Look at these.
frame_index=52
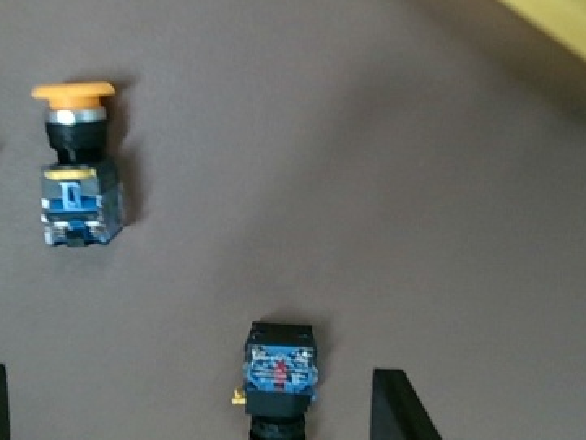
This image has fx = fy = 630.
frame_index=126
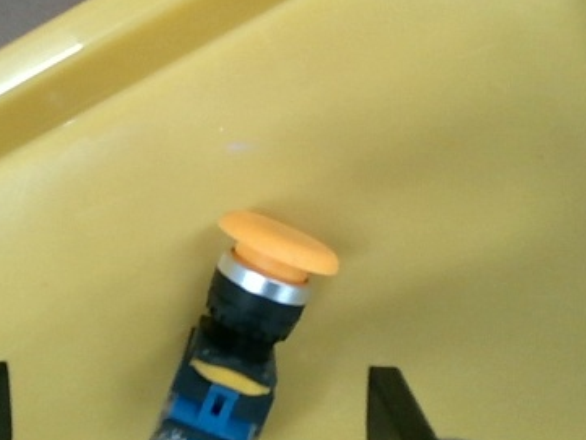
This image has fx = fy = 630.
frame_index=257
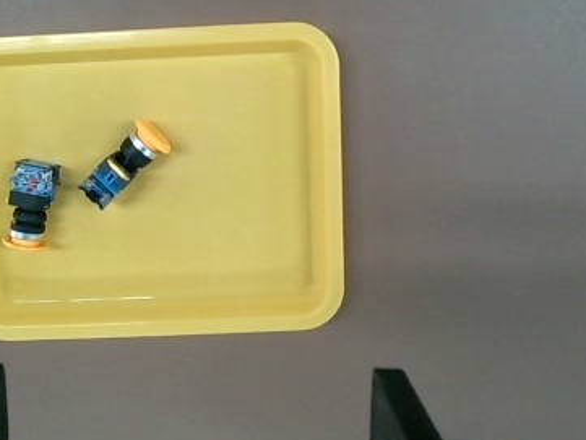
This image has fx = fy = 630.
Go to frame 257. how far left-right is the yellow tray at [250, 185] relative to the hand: The side-to-side move that centers the gripper on the yellow tray at [250, 185] is 2.6 cm right.
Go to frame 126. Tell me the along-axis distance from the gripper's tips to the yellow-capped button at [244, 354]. The forward offset of the yellow-capped button at [244, 354] from the gripper's fingertips along the tool axis is 1.5 cm.
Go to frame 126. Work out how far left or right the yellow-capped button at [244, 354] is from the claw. With respect to the gripper tips, the lateral displacement of the yellow-capped button at [244, 354] is 1.3 cm right.
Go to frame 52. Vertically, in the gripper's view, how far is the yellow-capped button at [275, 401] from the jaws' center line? In gripper coordinates, the vertical delta from the gripper's pointing axis to the yellow-capped button at [275, 401] is 7.9 cm down.
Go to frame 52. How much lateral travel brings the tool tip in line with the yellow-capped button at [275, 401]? The lateral move that lines the hand up with the yellow-capped button at [275, 401] is 3.1 cm right.
